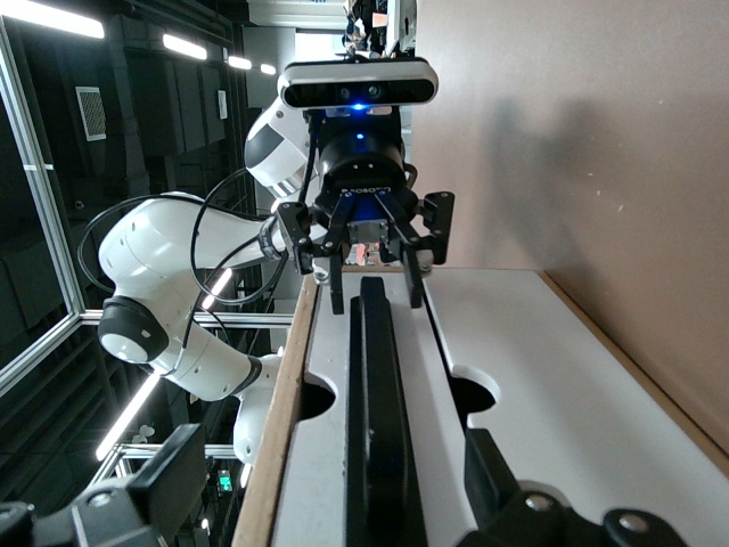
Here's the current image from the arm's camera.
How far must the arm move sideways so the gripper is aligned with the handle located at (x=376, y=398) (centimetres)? I'd say 1.4 cm to the right.
